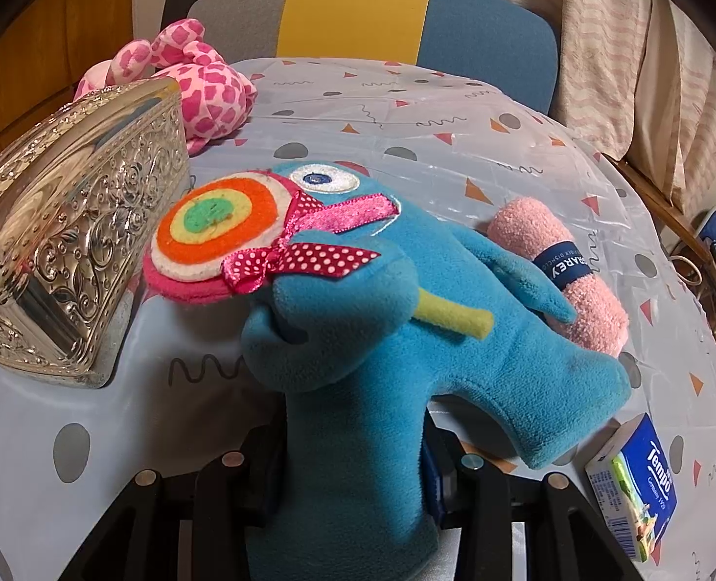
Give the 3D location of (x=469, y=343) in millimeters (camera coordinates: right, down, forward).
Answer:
(36, 16, 90)

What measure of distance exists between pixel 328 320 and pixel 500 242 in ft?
0.51

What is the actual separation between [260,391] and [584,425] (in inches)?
5.25

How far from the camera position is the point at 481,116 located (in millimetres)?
326

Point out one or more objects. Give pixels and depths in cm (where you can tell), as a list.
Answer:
- rolled pink towel (564, 276): 14.2 cm
- teal plush monster (368, 334): 7.1 cm
- pink spotted plush (197, 85)
- Tempo tissue pack (637, 491)
- felt lollipop (207, 227): 8.1 cm
- embossed silver tissue box (65, 227)

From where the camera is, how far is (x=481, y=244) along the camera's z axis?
11.8cm

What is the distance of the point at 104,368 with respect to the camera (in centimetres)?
9.8

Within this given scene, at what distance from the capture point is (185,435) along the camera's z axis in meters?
0.10

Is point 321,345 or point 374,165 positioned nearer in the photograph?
point 321,345

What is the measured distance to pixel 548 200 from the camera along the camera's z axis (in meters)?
0.26

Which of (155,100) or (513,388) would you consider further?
(155,100)

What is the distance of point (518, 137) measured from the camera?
0.30m

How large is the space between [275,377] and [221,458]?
1.20 inches

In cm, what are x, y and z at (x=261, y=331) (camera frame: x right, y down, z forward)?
(-2.6, 1.1, 7.9)

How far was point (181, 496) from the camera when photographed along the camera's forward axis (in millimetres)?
56

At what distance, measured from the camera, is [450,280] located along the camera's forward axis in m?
0.09

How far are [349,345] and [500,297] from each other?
0.197ft

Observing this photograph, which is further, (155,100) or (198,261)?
(155,100)
